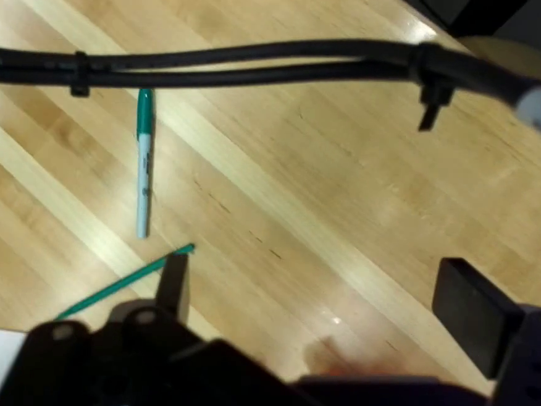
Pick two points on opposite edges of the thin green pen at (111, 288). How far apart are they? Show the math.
Actual span ≈ 15.2 cm
Edges: (55, 319), (194, 245)
Span in pixels = √((194 - 55)² + (319 - 245)²) = 157 px
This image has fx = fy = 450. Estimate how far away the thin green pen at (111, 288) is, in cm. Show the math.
Depth = focal length · actual span / span in pixels = 450 · 15.2 / 157 = 43.6 cm
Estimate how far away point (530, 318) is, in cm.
11.8
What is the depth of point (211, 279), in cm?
40.1
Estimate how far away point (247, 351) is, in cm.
39.6
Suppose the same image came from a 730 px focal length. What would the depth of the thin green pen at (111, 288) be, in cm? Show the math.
Depth = focal length · actual span / span in pixels = 730 · 15.2 / 157 = 70.7 cm
